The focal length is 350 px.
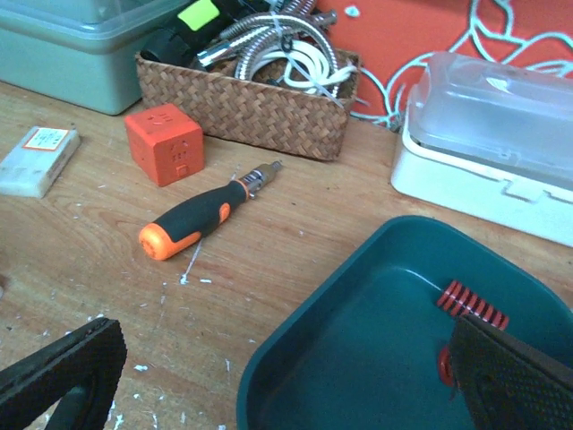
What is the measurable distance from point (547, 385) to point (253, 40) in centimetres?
42.2

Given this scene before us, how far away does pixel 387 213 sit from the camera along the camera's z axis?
402 mm

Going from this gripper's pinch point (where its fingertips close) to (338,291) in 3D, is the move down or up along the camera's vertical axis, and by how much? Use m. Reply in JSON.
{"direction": "down", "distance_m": 0.028}

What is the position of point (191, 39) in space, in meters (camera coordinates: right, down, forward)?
(-0.110, -0.206, 0.411)

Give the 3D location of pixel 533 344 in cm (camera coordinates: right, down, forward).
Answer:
(20.3, 10.6, 27.9)

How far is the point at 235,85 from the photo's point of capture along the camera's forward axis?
1.284ft

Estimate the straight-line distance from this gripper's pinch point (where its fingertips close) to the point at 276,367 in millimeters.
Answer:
160

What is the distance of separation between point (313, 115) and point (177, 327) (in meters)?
0.26

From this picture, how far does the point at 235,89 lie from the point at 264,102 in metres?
0.04

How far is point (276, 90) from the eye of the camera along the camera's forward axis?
15.19 inches

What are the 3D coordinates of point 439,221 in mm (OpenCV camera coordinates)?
(138, 8, 306)

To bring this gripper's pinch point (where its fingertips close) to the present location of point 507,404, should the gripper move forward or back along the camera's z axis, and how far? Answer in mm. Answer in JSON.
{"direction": "back", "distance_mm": 17}

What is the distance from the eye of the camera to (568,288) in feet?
1.19

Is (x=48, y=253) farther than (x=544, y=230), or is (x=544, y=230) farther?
(x=544, y=230)

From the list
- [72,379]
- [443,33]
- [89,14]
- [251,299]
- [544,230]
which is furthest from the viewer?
[443,33]

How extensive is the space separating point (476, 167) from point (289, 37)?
0.857 ft

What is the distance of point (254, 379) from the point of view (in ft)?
0.67

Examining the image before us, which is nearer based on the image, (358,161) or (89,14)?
(89,14)

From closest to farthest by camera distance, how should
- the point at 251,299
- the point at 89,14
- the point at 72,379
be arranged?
1. the point at 72,379
2. the point at 251,299
3. the point at 89,14

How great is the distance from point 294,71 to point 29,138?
1.028 ft

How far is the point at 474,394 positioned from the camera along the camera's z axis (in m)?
0.08

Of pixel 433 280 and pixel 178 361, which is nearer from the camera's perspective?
pixel 178 361

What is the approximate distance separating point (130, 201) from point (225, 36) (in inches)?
9.40

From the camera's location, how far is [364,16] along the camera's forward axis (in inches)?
19.15

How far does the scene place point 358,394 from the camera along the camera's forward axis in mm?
256

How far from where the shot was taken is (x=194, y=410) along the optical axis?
23.7cm

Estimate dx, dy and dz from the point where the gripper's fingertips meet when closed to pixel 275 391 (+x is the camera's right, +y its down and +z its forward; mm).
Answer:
(-7, 94, 152)
